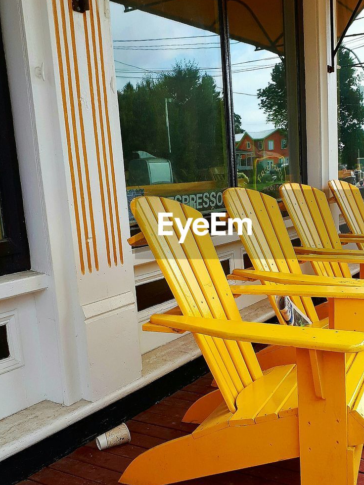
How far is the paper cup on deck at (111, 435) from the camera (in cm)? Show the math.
Opposite edges: (96, 446), (129, 431)
Physical size ≈ 14.5 cm
Size in the image = sqrt((129 - 96)^2 + (446 - 431)^2) = 36 px
Focal length ≈ 480 px
Distance = focal length * physical size / size in the image = 480 * 14.5 / 36 = 193.3 cm
